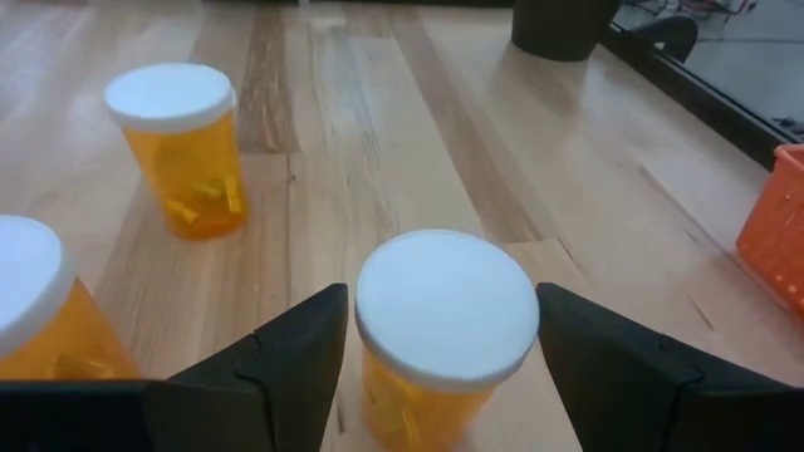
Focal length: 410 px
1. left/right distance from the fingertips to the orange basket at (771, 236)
16.7 cm right.
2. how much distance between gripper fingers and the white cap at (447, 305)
About 1.1 cm.
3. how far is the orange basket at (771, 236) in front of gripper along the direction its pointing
About 8.6 cm.
